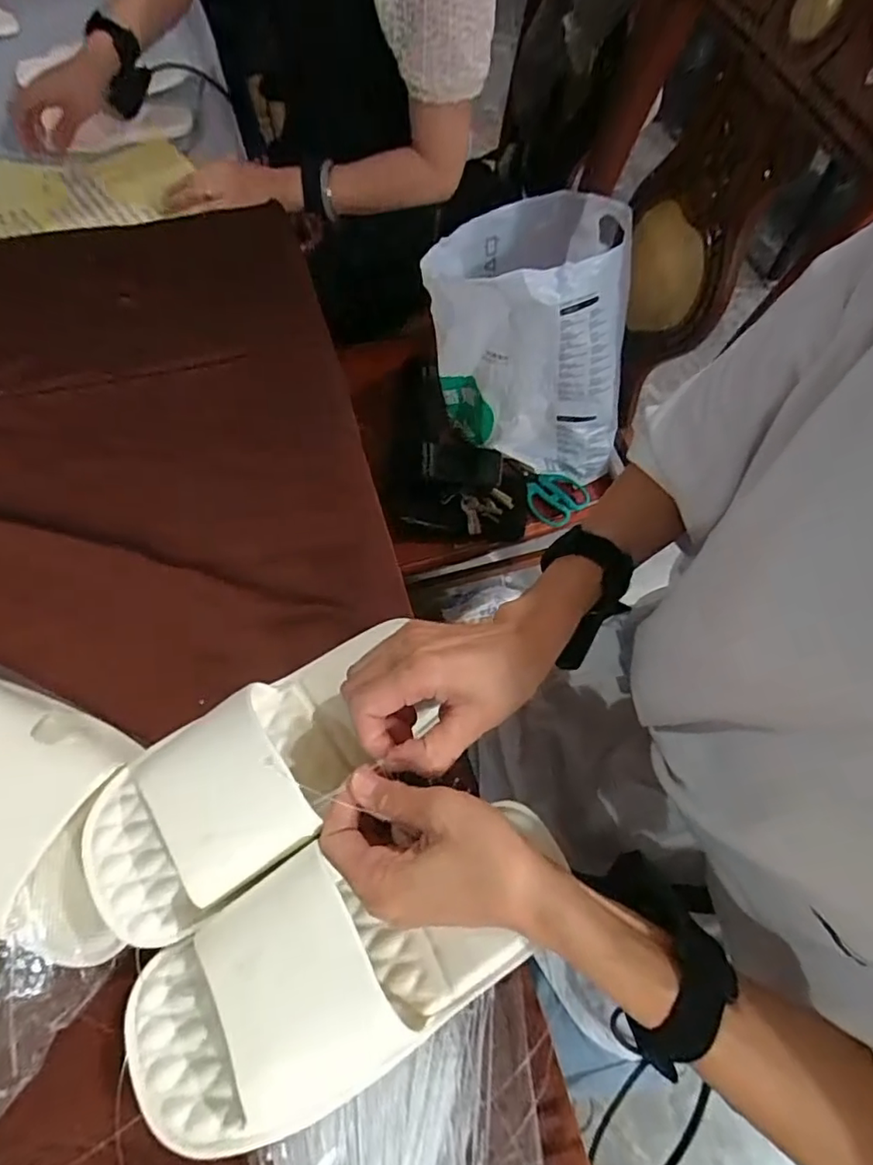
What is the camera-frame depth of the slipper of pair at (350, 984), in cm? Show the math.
Edges: (185, 1157), (504, 930)
True size across the view ~ 20.3 cm
Apparent size = sqrt((504 - 185)**2 + (1157 - 930)**2) = 392 px
Focal length ~ 580 px
Distance = focal length * true size / apparent size = 580 * 20.3 / 392 = 30.0 cm
